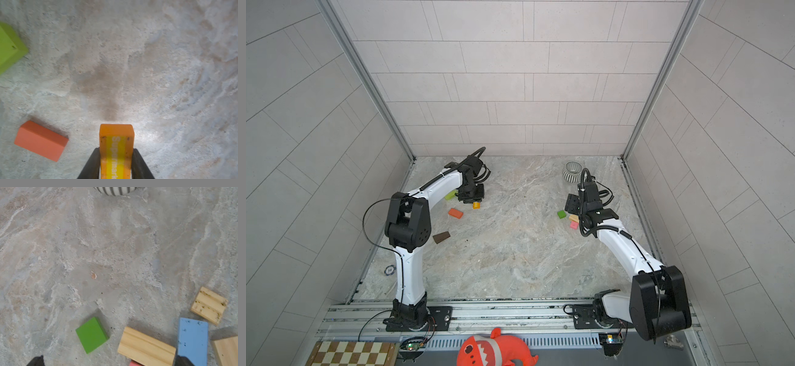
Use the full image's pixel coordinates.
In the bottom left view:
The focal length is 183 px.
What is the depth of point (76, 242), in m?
0.28
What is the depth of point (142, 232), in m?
0.27
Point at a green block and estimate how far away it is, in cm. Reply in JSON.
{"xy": [92, 335], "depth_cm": 22.4}
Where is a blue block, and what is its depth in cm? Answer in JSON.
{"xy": [192, 341], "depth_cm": 20.2}
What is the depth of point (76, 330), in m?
0.23
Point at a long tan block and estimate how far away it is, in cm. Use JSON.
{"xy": [146, 351], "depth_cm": 20.9}
